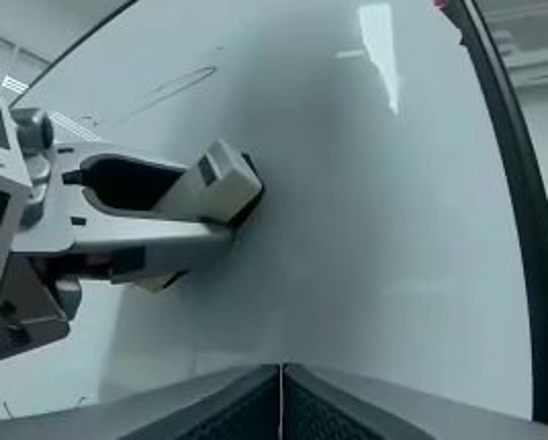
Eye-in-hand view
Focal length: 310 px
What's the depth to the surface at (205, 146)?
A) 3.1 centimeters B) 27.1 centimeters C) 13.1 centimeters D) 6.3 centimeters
B)
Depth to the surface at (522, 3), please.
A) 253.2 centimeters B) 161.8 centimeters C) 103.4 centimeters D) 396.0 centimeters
B)
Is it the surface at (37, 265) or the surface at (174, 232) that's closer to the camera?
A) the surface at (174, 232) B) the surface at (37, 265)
B)
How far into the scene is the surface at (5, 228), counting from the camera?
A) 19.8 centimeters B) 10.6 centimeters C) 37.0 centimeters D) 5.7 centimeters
B)
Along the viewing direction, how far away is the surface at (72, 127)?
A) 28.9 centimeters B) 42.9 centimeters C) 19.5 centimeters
B)
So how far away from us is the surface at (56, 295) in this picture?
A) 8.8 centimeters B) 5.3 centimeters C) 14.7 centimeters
C)
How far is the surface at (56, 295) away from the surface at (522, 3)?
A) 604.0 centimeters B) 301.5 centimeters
B)
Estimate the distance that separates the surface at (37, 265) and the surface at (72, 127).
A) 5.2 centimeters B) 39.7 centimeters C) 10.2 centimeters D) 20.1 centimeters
B)
